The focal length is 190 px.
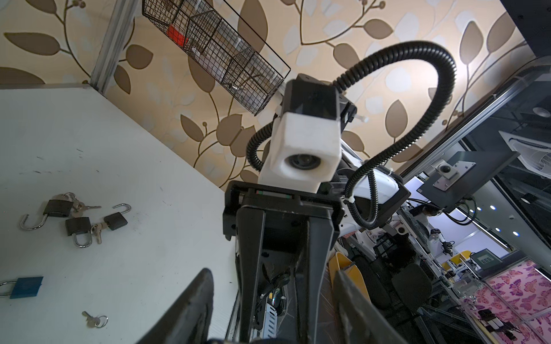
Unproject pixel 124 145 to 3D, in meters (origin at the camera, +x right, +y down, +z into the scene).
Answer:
(-0.442, -0.073, 0.561)

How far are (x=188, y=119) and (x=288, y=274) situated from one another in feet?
2.293

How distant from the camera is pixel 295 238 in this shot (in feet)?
0.502

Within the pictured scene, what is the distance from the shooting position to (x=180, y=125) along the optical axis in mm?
726

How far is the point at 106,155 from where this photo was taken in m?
0.501

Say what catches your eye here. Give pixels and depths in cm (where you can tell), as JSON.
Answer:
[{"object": "white table", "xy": [89, 134], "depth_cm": 51.1}, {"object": "loose key", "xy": [95, 320], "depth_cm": 30.0}, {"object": "blue padlock", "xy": [25, 287]}]

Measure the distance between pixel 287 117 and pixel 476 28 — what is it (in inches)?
31.26

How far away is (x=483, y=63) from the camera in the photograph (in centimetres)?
56.6

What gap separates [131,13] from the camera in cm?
59.7

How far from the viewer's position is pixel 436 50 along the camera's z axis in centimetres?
10.9

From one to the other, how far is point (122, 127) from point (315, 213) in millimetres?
703

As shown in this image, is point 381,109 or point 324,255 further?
point 381,109

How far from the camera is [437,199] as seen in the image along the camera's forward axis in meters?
0.635

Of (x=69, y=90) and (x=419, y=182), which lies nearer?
(x=69, y=90)

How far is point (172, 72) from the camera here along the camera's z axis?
2.169 ft

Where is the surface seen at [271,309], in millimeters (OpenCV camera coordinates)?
(-9, 349, 518)

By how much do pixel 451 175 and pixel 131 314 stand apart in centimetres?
91.7

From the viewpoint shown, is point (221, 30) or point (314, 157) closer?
point (314, 157)
